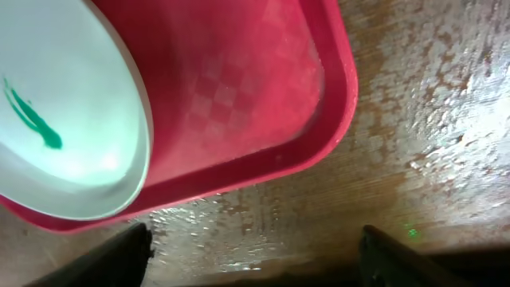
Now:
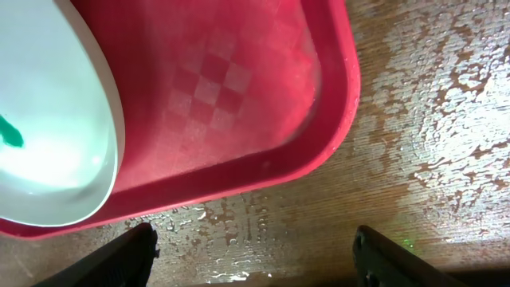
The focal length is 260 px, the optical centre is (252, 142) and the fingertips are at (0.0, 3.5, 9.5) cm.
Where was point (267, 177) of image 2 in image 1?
[278, 169]
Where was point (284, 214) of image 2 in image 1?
[294, 203]
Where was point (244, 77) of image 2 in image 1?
[257, 82]
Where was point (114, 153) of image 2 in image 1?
[145, 151]
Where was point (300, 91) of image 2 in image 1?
[306, 92]
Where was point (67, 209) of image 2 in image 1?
[98, 204]
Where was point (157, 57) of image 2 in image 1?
[182, 67]
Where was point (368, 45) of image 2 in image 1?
[364, 51]
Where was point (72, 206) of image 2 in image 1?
[103, 201]
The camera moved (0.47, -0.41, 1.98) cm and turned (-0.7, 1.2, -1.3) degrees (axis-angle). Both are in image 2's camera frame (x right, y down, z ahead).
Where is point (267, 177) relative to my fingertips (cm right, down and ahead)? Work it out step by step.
In image 1: (278, 169)
Lens distortion: small
Without the rotation = (278, 169) rotated by (0.7, -1.2, 1.3) degrees = (272, 166)
Shift in y = 166 - 177 = -11 px
Pixels from centre = 166 - 142 = 24 px
Depth = (focal length * move down - pixels from centre * move ahead) / shift = (260 * (-0.41) - 24 * 1.98) / (-11) = (-106.6 - 47.52) / (-11) = -154.12 / (-11) = 14.0 cm
Right of the camera = (x - centre x) * depth / focal length = (267 - 252) * 14.0 / 260 = 0.8 cm
Down from the camera = (y - centre y) * depth / focal length = (177 - 142) * 14.0 / 260 = 1.9 cm
From the fingertips = (right, down, depth) - fingertips = (0.8, 1.9, 14.0) - (0.0, 3.5, 9.5) = (0.8, -1.6, 4.5) cm
Between the fingers? no
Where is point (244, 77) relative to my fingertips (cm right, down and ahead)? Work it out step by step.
In image 1: (257, 82)
Lens distortion: small
Without the rotation = (257, 82) rotated by (0.7, -1.2, 1.3) degrees = (253, 79)
Shift in x = 253 - 244 = 9 px, too small to triangulate
Estimated depth ~ 12.7 cm
Right of the camera = (x - centre x) * depth / focal length = (244 - 252) * 12.7 / 260 = -0.4 cm
Down from the camera = (y - centre y) * depth / focal length = (77 - 142) * 12.7 / 260 = -3.2 cm
From the fingertips = (right, down, depth) - fingertips = (-0.4, -3.2, 12.7) - (0.0, 3.5, 9.5) = (-0.4, -6.7, 3.2) cm
Between the fingers? no
